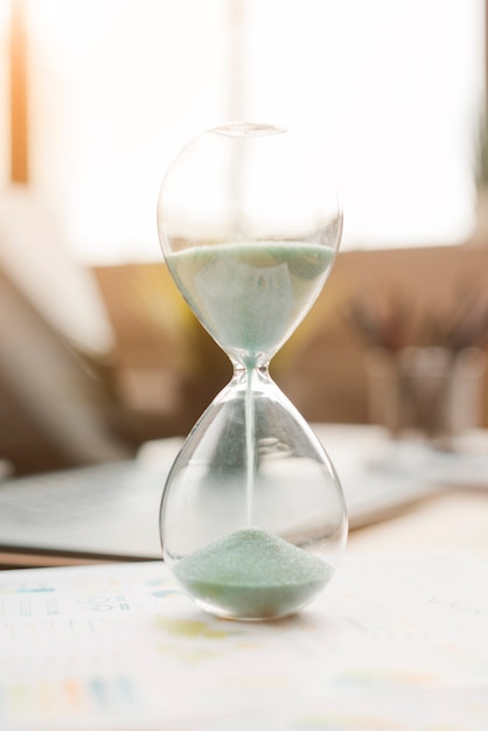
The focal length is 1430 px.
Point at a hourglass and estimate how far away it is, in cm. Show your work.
Pixel: (249, 429)
Edges: (245, 124), (256, 618)
Span in the image = sqrt((256 - 245)^2 + (618 - 124)^2) = 494 px
Real span: about 15.0 cm
Distance = focal length * real span / span in the image = 1430 * 15.0 / 494 = 43.4 cm
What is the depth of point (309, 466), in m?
0.44
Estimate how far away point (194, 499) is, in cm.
43.3
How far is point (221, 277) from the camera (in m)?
0.42
